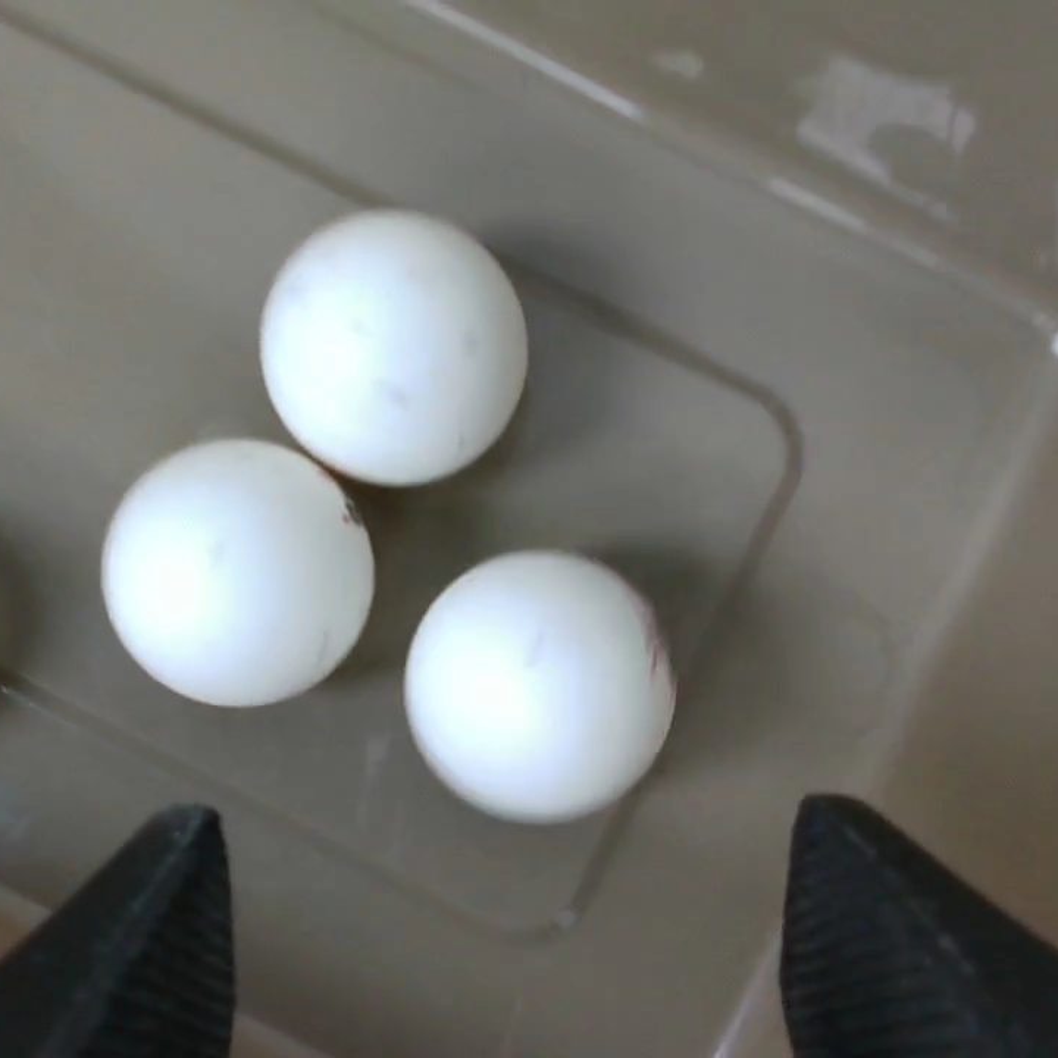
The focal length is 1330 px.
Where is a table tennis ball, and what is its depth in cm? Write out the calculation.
Location: (393, 328)
Endpoints: (394, 210), (394, 485)
Apparent size = 485 - 210 = 275 px
Real size ≈ 4.0 cm
Depth = focal length * real size / apparent size = 1330 * 4.0 / 275 = 19.3 cm
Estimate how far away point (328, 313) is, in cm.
18.8
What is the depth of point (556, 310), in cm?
22.2
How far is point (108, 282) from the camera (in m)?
0.224
